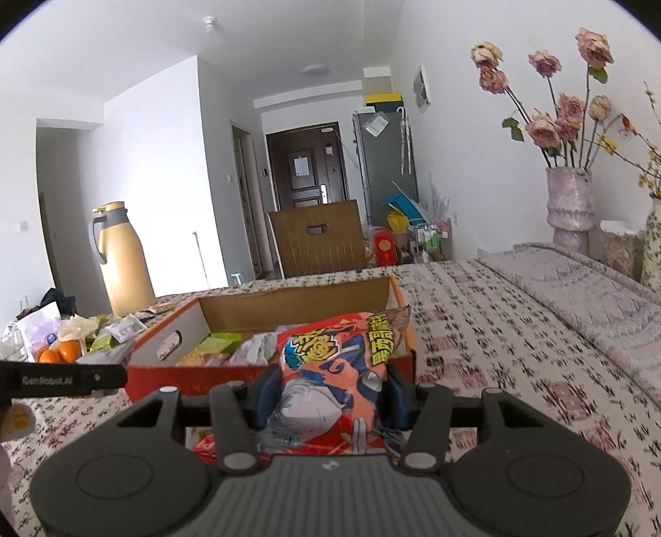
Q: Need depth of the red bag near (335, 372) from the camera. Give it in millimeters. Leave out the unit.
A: 119
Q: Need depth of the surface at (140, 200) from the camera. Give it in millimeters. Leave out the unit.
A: 2635
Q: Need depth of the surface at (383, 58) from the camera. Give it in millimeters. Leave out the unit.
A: 2727
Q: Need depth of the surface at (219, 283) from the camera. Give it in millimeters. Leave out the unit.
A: 2903
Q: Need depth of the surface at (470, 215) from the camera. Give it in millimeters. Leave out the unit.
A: 1572
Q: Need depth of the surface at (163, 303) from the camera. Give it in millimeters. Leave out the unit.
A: 726
